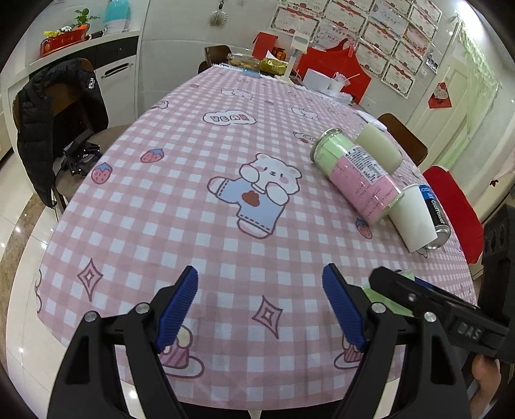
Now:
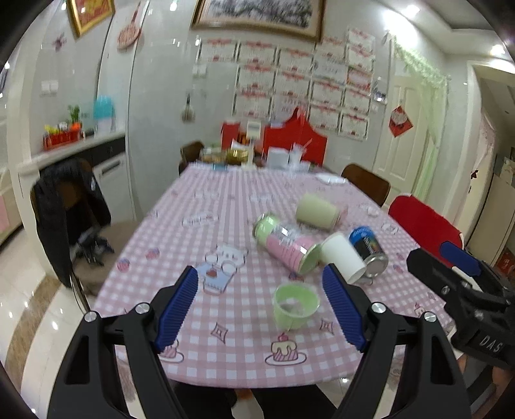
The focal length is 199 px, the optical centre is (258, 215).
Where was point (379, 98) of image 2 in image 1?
[430, 66]
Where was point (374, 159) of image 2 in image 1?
[408, 119]
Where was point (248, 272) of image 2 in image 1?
[306, 205]
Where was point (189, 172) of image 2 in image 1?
[213, 70]
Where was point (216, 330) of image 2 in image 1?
[263, 311]
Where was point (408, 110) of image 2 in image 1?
[451, 90]
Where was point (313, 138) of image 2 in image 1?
[359, 73]
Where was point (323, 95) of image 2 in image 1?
[375, 38]
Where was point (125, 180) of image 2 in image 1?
[132, 83]
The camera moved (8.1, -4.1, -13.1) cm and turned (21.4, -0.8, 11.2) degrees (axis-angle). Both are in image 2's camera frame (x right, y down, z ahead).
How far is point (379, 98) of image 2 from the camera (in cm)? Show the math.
Same point in image 1: (430, 66)
Lens distortion: too large to triangulate
Depth by eye ≈ 121.8 cm
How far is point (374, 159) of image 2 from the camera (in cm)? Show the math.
Same point in image 1: (408, 119)
Lens distortion: too large to triangulate
Depth by eye ≈ 148.2 cm
